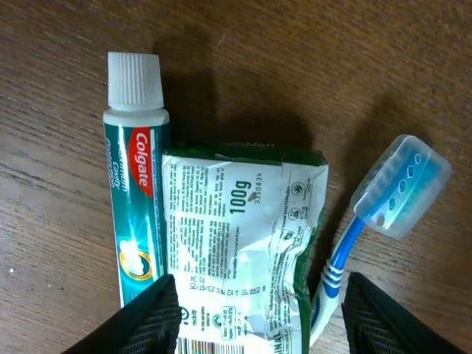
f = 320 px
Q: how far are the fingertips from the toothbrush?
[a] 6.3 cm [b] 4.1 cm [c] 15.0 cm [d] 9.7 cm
a
